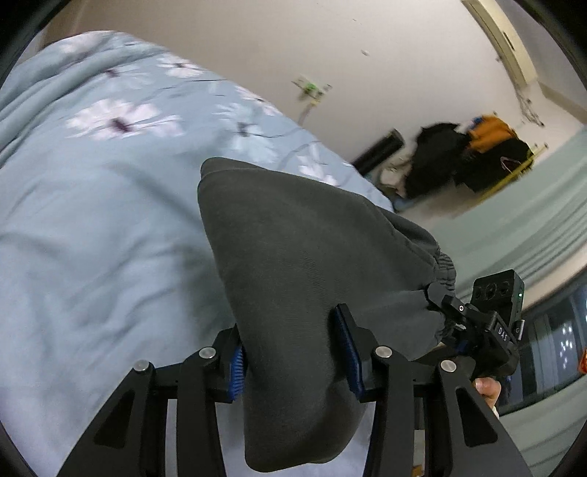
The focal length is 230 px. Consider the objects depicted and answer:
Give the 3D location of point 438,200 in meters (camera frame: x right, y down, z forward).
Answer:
(1.150, -0.393, 1.492)

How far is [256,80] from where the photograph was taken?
1.248m

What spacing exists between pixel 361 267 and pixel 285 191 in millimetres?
69

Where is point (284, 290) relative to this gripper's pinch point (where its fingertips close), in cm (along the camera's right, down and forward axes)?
(-0.4, -1.6, -2.6)

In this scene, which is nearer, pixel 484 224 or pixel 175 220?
pixel 175 220

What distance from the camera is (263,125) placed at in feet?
1.759

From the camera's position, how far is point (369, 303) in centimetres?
13.5

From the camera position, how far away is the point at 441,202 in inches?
57.73

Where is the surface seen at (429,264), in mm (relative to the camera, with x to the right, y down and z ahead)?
(122, 13, 175)

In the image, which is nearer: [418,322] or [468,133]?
[418,322]

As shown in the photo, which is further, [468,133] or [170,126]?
[468,133]

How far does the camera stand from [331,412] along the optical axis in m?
0.087

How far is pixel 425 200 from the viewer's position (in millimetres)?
1612

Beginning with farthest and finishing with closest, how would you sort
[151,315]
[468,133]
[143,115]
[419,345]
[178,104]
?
[468,133] → [178,104] → [143,115] → [151,315] → [419,345]

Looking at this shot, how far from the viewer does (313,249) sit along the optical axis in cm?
12.4

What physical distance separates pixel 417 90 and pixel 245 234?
1795 millimetres

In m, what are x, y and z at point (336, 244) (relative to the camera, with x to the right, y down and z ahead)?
(0.026, -0.003, 0.137)

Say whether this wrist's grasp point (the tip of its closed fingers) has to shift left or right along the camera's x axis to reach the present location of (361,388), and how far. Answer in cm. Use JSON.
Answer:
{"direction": "right", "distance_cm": 2.3}

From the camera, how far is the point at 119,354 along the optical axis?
5.94 inches

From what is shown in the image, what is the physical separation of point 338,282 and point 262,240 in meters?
0.049

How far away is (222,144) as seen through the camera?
0.401 metres

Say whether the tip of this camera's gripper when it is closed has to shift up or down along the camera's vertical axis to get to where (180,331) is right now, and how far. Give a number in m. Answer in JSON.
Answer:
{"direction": "down", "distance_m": 0.047}

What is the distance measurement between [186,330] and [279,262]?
153 millimetres

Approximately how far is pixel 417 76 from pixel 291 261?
1.786m

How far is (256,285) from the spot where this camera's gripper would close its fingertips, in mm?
40

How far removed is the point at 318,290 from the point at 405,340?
88mm

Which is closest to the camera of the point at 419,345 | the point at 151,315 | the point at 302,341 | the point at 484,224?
the point at 302,341
